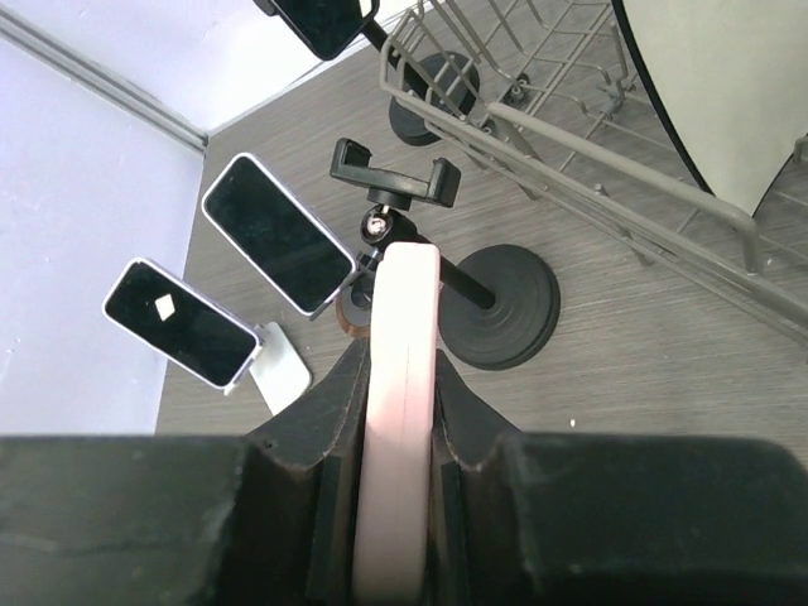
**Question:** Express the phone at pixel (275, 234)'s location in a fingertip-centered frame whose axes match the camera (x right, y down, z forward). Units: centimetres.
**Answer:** (-11.5, -8.0, 30.0)

